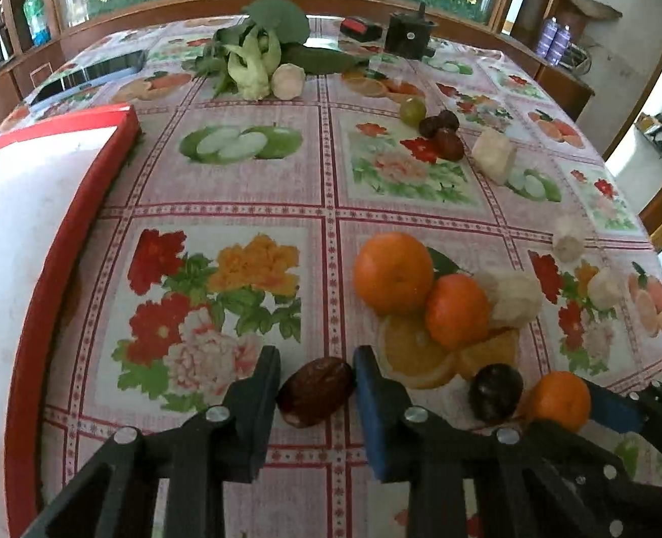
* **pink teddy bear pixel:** No pink teddy bear in this image
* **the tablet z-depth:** 249 millimeters
